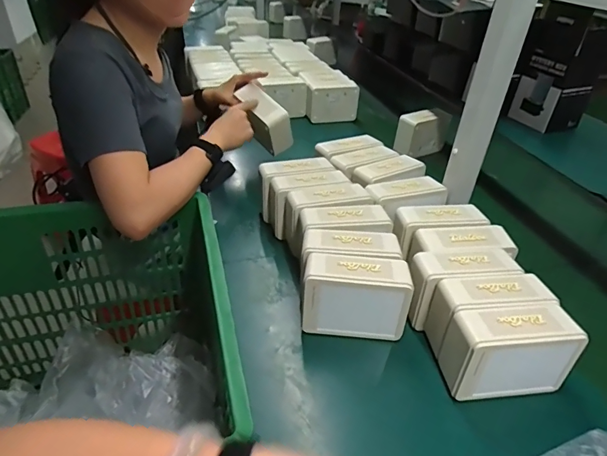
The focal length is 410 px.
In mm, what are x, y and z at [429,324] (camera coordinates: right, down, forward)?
(175, 134, 577)

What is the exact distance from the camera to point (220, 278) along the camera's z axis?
55.4 cm

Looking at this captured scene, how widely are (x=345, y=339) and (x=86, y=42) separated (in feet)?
1.97

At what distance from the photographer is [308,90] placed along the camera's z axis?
3.653 feet

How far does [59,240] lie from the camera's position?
0.69 meters

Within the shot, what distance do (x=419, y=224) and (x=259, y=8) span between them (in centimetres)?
178.2

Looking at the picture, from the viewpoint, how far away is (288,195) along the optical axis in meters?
0.67

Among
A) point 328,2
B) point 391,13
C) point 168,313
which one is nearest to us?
point 168,313

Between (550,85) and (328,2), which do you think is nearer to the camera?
(550,85)

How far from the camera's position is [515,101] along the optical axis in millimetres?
1223

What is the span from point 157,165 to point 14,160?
75.55 inches

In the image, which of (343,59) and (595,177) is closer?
(595,177)

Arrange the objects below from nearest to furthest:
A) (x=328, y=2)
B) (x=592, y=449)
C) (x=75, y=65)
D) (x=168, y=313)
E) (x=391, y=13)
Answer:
(x=592, y=449)
(x=75, y=65)
(x=168, y=313)
(x=391, y=13)
(x=328, y=2)

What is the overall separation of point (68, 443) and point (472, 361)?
39.1 centimetres

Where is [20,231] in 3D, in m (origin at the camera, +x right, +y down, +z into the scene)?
(-0.445, 0.006, 0.649)

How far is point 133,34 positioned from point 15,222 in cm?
35.1

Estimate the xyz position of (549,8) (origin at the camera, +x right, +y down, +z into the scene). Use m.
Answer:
(0.650, -0.582, 1.092)

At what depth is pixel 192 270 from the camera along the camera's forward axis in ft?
2.69

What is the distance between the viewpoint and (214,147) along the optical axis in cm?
73.0

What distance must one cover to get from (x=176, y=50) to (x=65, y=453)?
48.78 inches

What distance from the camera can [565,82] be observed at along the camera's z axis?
1105 millimetres

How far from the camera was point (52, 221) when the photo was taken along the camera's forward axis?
66.8 centimetres
